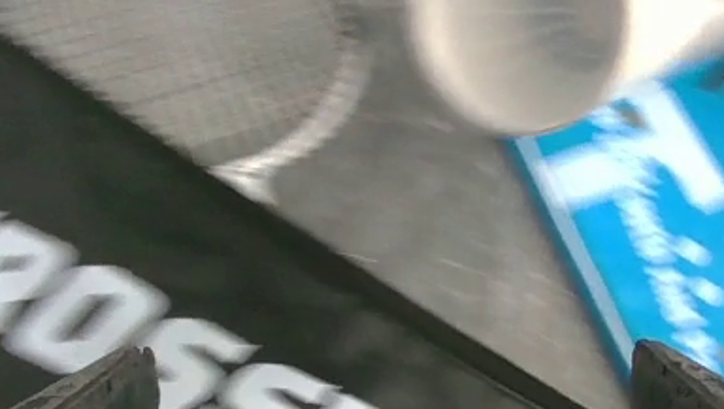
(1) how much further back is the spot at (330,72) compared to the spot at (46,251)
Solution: 0.11 m
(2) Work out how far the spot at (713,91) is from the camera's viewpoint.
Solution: 0.49 m
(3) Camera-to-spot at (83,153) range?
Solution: 0.40 m
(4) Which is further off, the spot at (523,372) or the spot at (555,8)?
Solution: The spot at (523,372)
